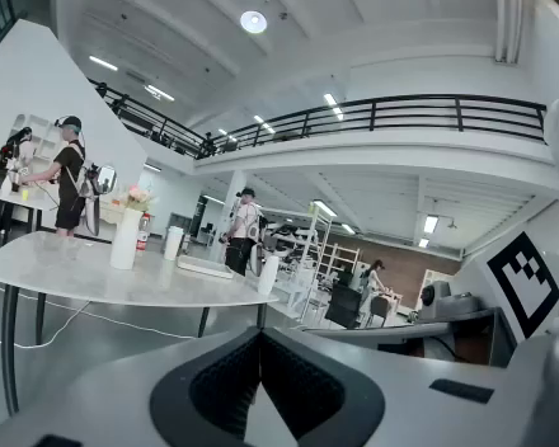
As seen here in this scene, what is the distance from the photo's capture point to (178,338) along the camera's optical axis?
1411mm

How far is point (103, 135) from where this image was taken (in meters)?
2.587

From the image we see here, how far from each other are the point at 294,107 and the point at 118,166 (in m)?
6.064

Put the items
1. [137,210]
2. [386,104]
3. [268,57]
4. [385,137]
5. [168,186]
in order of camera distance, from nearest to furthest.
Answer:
[137,210]
[385,137]
[386,104]
[268,57]
[168,186]

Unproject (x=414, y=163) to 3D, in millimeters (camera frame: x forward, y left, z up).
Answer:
(2237, -1771, 799)

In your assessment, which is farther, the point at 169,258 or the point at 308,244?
the point at 308,244

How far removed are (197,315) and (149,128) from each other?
18.195ft

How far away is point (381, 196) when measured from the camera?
4060mm

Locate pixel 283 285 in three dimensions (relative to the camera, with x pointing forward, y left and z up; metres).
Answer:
(3.200, -0.087, -1.058)

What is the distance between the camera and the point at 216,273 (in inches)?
39.08

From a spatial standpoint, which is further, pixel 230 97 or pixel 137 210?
pixel 230 97

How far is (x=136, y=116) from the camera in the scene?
4263 millimetres

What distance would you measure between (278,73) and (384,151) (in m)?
4.503

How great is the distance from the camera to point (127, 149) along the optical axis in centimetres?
302.2

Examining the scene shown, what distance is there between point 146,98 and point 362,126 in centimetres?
882.1

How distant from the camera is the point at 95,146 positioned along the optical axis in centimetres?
251.0

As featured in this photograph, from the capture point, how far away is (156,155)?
4.808 m

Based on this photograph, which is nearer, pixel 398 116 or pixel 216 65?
pixel 398 116

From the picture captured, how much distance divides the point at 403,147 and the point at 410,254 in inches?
199.35

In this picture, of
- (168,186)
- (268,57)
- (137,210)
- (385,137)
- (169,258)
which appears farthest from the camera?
(168,186)

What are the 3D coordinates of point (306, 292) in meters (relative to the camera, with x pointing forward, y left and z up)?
(3.217, -0.490, -1.199)

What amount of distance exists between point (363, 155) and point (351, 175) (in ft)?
3.440

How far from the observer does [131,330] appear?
3.933ft
